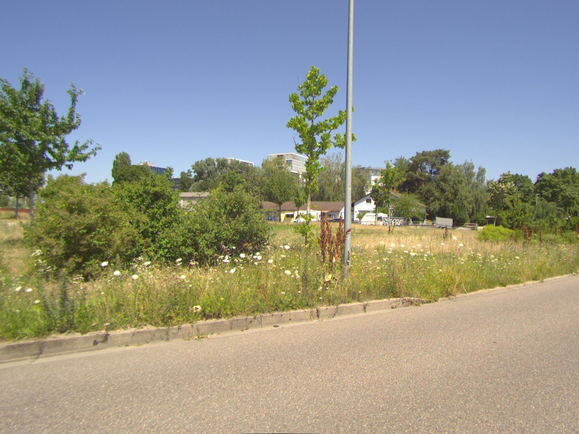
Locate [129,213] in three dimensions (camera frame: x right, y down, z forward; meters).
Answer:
(-3.62, -0.08, 7.94)

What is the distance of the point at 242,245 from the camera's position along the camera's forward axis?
8.87m

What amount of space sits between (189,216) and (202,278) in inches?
91.8

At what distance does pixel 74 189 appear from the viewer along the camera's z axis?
7.08 metres

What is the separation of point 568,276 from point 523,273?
1849 mm

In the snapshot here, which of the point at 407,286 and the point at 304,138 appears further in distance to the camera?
the point at 304,138

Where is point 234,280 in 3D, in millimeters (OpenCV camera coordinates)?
(-1012, 1122, 6511)

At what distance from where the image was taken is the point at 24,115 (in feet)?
36.1

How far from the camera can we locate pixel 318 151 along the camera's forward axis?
34.3 feet

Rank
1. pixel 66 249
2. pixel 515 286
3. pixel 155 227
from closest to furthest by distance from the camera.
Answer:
pixel 66 249 < pixel 155 227 < pixel 515 286

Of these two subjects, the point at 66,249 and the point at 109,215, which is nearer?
the point at 66,249

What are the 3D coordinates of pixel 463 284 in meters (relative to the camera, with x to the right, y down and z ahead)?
(3.97, 1.49, 8.24)

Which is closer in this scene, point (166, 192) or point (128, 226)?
point (128, 226)

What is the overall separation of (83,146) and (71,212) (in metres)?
6.31

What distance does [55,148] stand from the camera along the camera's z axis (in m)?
11.2

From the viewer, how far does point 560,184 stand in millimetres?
56872

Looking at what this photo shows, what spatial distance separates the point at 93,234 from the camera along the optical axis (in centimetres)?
654

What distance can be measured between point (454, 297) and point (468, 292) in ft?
2.81

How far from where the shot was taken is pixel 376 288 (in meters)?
6.71

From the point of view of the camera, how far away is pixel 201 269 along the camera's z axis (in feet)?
24.6

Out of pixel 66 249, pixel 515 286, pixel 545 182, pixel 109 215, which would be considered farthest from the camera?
pixel 545 182

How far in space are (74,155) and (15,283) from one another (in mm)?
6668

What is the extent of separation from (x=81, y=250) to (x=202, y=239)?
2.31 metres
